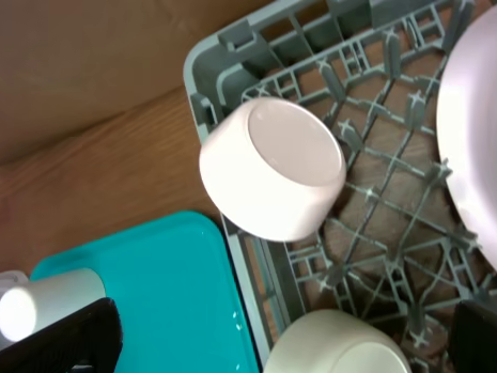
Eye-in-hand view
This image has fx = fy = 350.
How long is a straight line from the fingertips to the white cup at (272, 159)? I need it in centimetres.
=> 15.1
